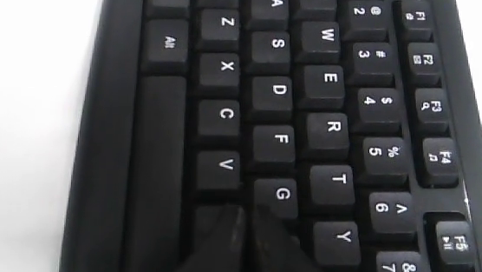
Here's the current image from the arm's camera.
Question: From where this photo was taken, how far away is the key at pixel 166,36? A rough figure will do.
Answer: Maybe 16 cm.

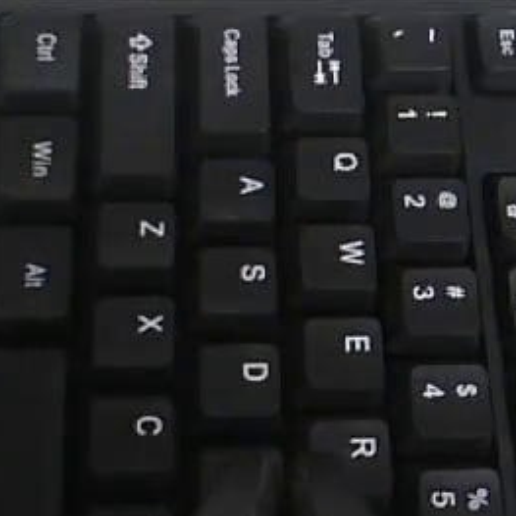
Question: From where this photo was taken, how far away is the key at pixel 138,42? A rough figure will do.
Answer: Maybe 20 cm.

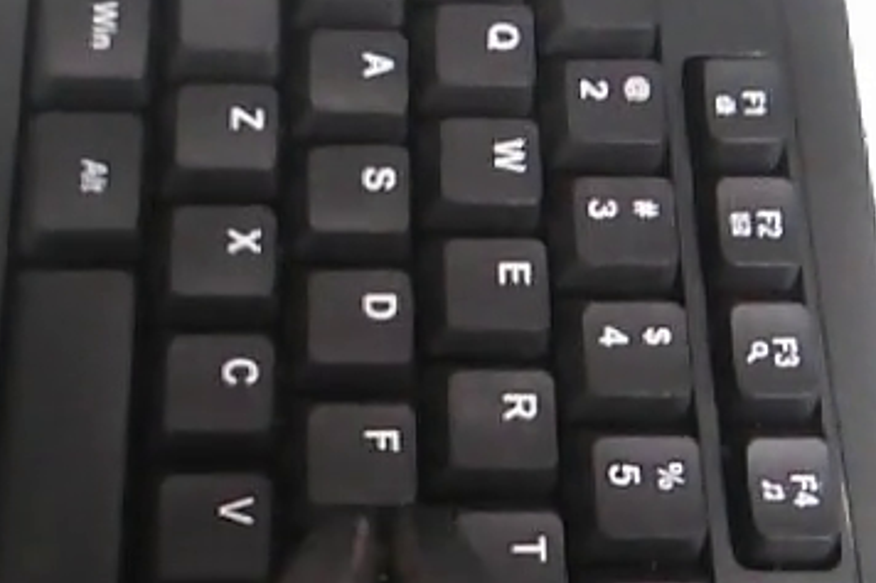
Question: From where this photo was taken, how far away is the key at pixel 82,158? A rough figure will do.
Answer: Maybe 17 cm.

